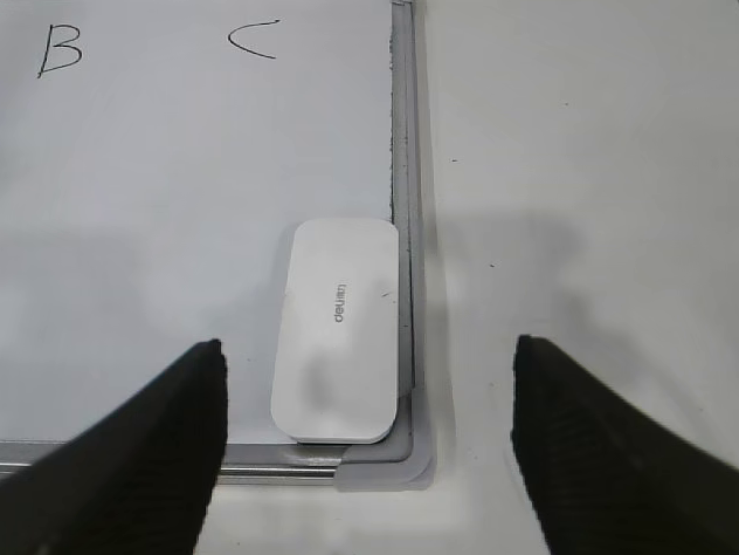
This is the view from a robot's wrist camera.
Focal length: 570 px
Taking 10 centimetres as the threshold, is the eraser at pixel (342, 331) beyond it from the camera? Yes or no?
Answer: Yes.
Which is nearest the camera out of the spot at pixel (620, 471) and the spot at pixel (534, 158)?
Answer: The spot at pixel (620, 471), by the look of it.
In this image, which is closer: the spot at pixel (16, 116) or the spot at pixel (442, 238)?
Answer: The spot at pixel (442, 238), I think.
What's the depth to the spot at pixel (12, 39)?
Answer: Somewhere near 49.0 centimetres.
